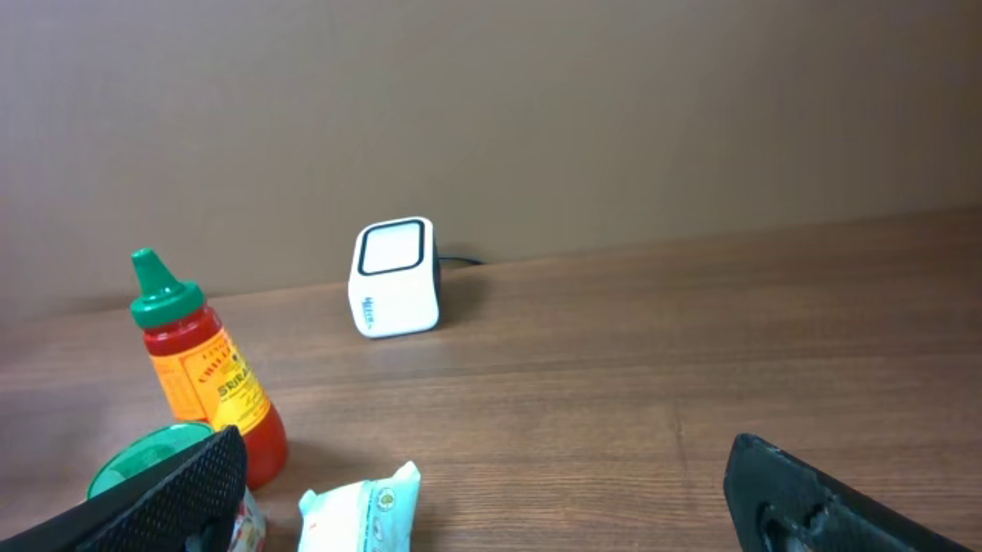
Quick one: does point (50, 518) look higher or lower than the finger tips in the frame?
Lower
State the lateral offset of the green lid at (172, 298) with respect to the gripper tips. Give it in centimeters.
Left by 19.4 centimeters
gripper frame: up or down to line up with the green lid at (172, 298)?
Down
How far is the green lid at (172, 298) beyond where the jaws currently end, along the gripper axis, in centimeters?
19.7 centimeters
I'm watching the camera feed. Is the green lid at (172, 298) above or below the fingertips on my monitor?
Above
